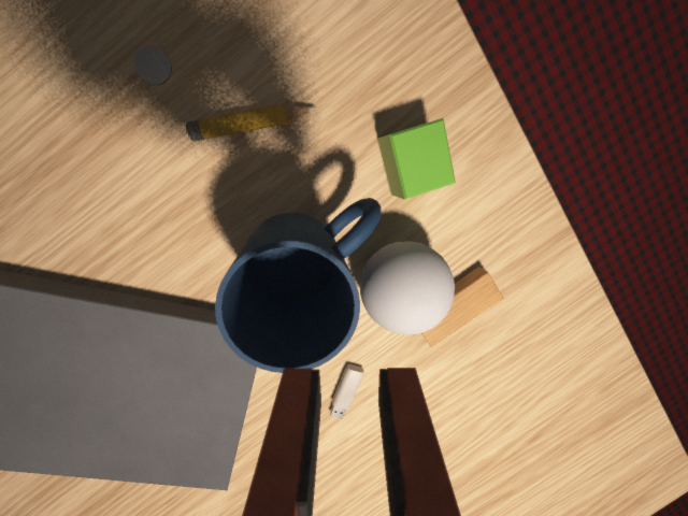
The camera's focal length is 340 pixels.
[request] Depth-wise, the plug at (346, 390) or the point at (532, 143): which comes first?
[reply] the plug at (346, 390)
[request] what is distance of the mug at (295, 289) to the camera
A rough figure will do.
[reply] about 26 centimetres
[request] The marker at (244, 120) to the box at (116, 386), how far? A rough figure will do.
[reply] about 21 centimetres
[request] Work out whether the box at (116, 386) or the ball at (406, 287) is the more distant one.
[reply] the box
